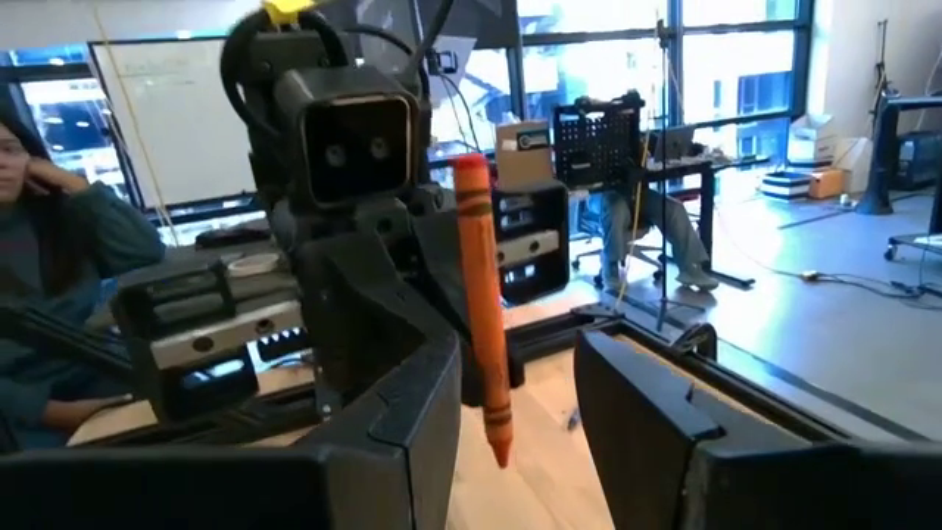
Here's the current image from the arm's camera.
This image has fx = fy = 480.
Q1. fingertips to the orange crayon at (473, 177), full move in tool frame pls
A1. Estimate: 1.2cm left, 3.5cm up and 1.7cm forward.

